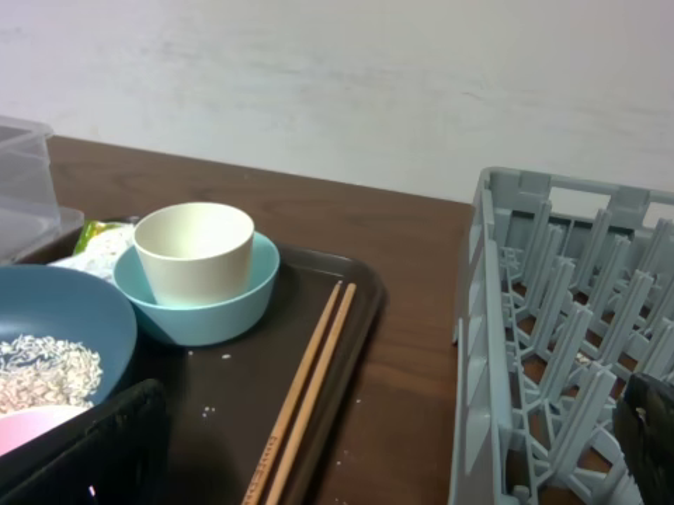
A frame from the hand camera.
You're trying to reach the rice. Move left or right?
left
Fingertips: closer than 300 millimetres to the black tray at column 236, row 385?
yep
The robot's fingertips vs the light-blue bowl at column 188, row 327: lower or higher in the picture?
lower
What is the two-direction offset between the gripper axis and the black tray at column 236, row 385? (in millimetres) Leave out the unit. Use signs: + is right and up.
-102, -138
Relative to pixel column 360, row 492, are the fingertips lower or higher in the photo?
higher
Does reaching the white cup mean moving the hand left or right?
left
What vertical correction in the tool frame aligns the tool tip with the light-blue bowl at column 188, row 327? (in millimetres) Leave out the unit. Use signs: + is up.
-101
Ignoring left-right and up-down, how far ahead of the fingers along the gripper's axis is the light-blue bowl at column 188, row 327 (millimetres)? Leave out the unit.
181
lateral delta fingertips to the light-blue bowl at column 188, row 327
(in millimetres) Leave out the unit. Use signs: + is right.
-132
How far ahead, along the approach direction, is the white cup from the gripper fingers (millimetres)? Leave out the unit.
232
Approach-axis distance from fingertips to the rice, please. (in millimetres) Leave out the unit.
154
